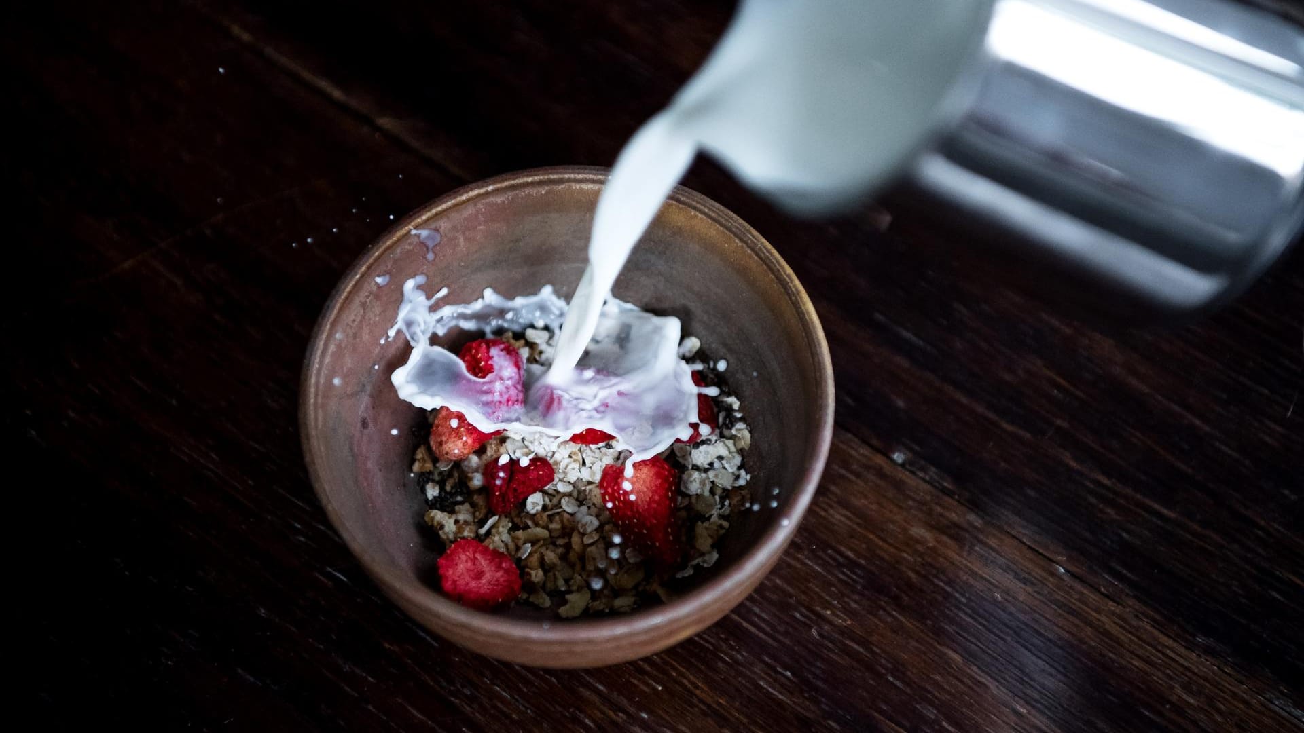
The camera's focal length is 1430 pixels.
1. Is the brown bowl exterior @ [527, 261]'s width under 60 millimeters?
nope
2. Give your best guess for how wide the clay bowl rim @ [608, 624] is.
126 millimeters
3. 30 millimeters of clearance, enough for the red strawberry piece @ [644, 508]?
yep
4. what length is the milk splash @ [554, 406]
91 millimeters
5. Tell me how far into the scene the red strawberry piece @ [644, 508] sits, measured from the camera.
398 millimeters
6. I'm curious how long the red strawberry piece @ [644, 508] is.
31 millimeters
